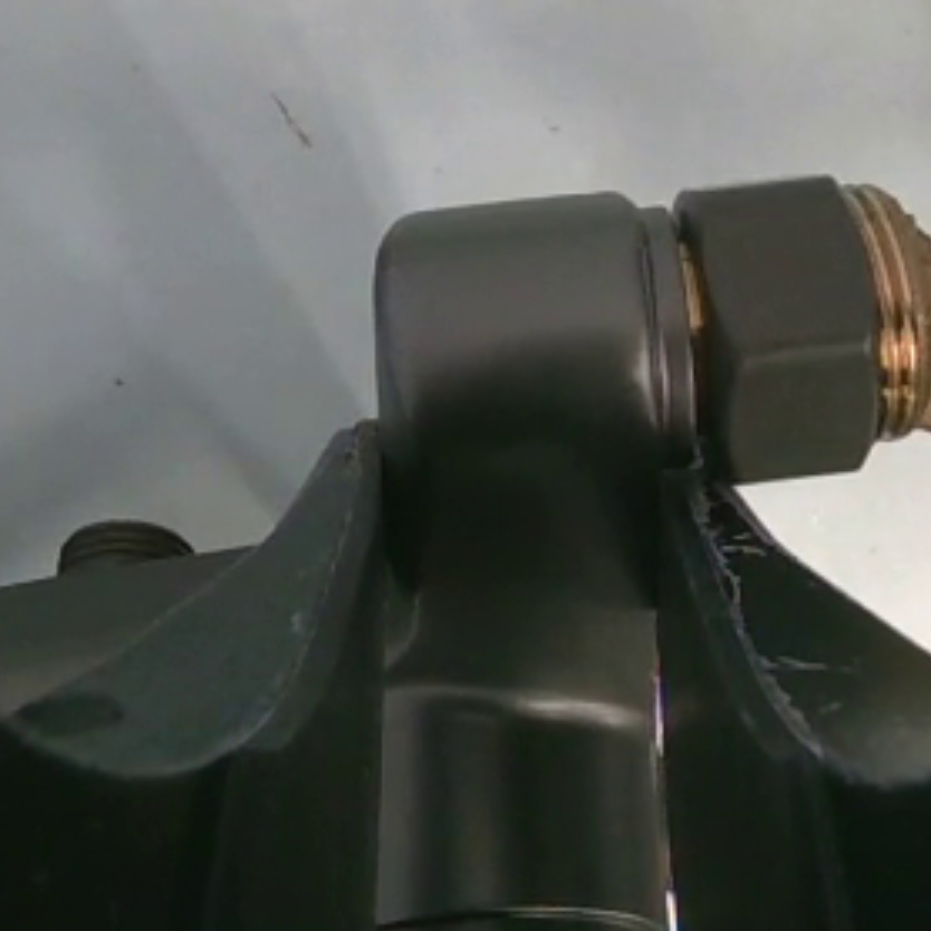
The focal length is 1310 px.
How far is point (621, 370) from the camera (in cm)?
12.1
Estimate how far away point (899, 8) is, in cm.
24.9
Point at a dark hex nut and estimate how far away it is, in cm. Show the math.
Pixel: (778, 249)
Opposite edges: (768, 186), (802, 472)
Apparent span = √((802 − 768)² + (472 − 186)²) = 288 px
Real span ≈ 2.8 cm
Distance from the camera = focal length × real span / apparent span = 1310 × 2.8 / 288 = 12.7 cm
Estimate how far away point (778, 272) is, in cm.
12.3
